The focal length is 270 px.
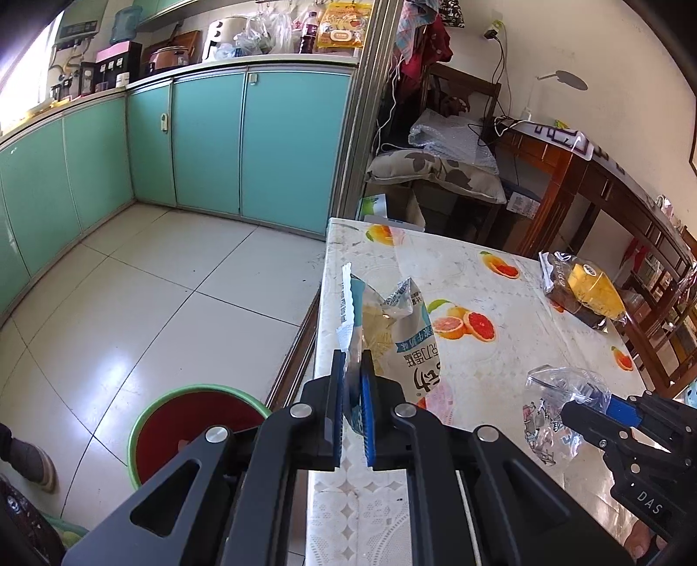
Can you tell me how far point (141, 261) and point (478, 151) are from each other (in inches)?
54.16

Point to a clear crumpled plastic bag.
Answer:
(562, 392)

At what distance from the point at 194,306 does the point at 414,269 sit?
2.388 ft

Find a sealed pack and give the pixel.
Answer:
(584, 292)

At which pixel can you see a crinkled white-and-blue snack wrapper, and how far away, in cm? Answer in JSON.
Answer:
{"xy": [392, 322], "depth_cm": 14.5}

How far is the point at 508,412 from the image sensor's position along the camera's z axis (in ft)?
0.599

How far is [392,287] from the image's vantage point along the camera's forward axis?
27.6cm

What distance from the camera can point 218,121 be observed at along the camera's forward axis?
32.93 inches

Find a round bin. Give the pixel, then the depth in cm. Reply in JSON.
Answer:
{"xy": [192, 418], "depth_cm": 35.9}

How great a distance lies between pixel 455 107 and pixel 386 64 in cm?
75.6

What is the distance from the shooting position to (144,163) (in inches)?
39.39

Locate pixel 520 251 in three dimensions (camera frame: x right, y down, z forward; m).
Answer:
(0.471, -0.116, 0.622)

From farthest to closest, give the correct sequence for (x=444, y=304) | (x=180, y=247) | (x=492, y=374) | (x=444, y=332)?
(x=180, y=247) → (x=444, y=304) → (x=444, y=332) → (x=492, y=374)

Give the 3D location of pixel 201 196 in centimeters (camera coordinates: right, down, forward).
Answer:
(-71.0, -46.7, 109.0)

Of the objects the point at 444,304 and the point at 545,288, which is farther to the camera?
the point at 545,288

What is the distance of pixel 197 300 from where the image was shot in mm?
776

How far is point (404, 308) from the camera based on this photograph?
0.507 ft

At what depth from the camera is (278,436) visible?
6.5 cm

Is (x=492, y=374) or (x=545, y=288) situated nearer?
(x=492, y=374)

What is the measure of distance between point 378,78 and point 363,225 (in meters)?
0.464

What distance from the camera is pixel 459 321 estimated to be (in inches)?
10.06
